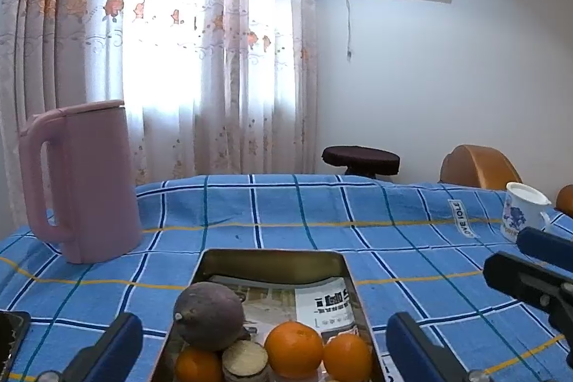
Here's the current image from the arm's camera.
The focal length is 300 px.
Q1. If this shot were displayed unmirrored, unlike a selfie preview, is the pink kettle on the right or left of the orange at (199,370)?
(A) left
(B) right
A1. (A) left

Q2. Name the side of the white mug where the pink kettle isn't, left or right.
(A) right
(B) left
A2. (A) right

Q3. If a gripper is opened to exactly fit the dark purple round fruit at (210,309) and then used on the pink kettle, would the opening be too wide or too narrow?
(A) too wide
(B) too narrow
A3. (B) too narrow

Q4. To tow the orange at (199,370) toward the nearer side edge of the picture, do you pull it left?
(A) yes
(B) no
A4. (A) yes

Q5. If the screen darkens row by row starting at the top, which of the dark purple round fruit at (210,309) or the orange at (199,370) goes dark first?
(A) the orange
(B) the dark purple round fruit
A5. (B) the dark purple round fruit

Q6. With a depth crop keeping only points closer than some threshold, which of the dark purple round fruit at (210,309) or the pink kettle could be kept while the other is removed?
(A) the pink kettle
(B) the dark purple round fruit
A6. (B) the dark purple round fruit

